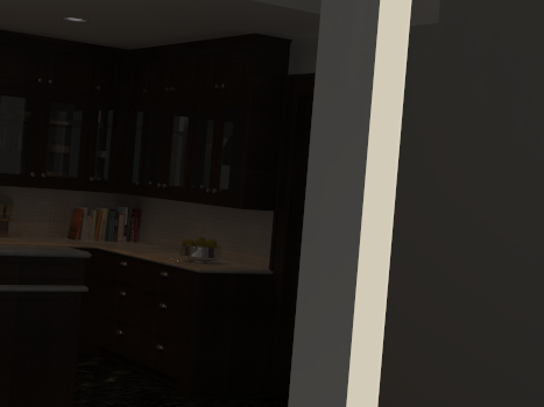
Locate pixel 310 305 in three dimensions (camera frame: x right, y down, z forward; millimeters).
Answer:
(65, 172, 1741)

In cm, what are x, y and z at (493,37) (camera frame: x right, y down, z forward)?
(126, -94, 582)

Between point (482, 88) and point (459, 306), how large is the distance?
1257 millimetres

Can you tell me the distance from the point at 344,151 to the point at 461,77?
4475 millimetres

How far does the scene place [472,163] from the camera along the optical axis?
19.3ft

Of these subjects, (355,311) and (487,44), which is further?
(487,44)

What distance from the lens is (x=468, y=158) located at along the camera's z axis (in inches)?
233

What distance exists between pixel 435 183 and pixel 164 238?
3.33 metres

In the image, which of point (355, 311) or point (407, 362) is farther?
point (407, 362)

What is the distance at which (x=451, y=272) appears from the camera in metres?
5.99

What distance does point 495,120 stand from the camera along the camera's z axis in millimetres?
5768

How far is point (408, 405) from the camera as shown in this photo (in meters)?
6.23

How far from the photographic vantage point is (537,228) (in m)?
5.47

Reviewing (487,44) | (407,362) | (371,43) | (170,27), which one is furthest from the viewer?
(170,27)

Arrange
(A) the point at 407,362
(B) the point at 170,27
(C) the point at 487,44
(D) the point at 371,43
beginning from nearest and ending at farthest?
(D) the point at 371,43 → (C) the point at 487,44 → (A) the point at 407,362 → (B) the point at 170,27

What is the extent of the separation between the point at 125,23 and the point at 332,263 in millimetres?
5926

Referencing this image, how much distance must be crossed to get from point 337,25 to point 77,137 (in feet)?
23.7

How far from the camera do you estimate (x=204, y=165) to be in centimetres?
779

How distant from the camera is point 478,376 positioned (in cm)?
577

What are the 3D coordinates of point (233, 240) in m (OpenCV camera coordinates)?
(-0.30, 0.28, 7.94)

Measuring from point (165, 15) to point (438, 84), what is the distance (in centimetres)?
189

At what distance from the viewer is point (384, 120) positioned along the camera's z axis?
1.66 meters
